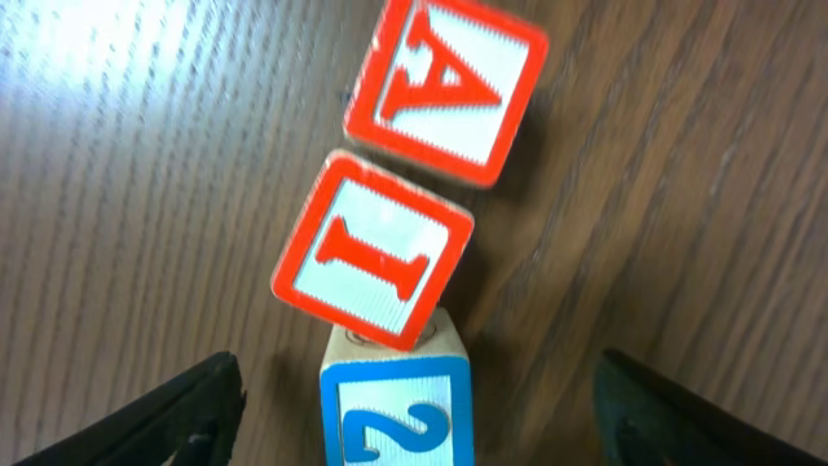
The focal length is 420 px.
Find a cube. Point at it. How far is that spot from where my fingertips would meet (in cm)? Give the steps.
Where the fingertips would meet: at (409, 385), depth ~ 9.5 cm
Cube: at (395, 394), depth ~ 8.1 cm
Ahead = object depth - fingertip depth = 8.1 - 9.5 = -1.4 cm
Right of the fingertips ~ -0.3 cm
Down from the fingertips ~ -0.3 cm
Distance = sqrt(ahead**2 + right**2 + down**2) = sqrt((-1.4)**2 + (-0.3)**2 + (-0.3)**2) = 1.5 cm
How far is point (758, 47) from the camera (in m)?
0.108
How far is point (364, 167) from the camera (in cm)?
7.5
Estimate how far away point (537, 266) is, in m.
0.112
